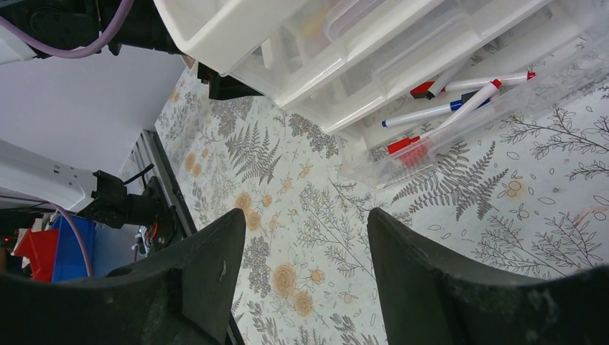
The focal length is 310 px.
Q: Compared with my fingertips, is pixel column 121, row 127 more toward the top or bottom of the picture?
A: top
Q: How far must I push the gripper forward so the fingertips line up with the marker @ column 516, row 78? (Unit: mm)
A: ~151mm
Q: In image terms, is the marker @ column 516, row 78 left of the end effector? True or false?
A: false
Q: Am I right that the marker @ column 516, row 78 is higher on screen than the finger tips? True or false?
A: true
